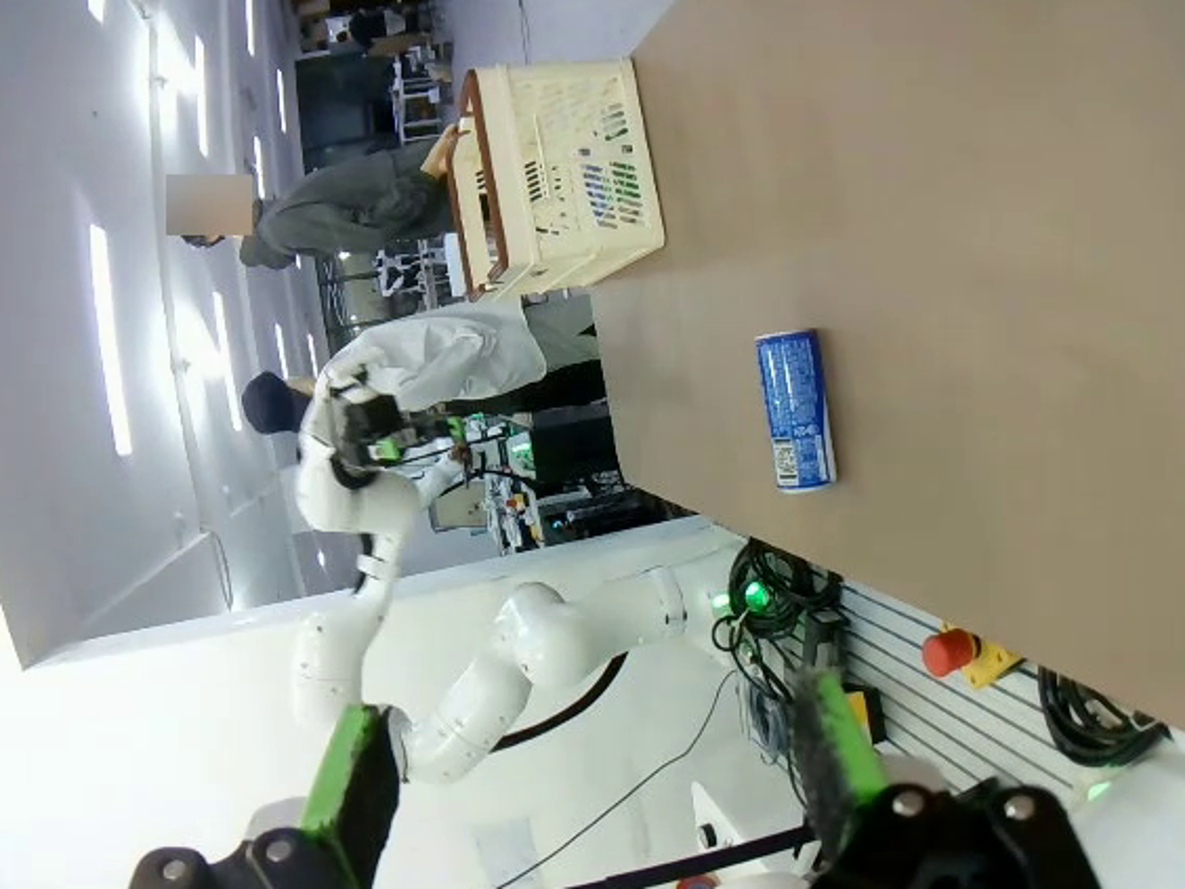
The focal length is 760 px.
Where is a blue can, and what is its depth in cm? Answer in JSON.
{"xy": [793, 408], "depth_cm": 61.6}
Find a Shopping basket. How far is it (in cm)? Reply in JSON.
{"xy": [564, 167], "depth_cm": 84.7}
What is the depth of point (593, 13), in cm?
247.1
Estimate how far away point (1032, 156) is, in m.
0.347
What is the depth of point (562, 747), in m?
1.834
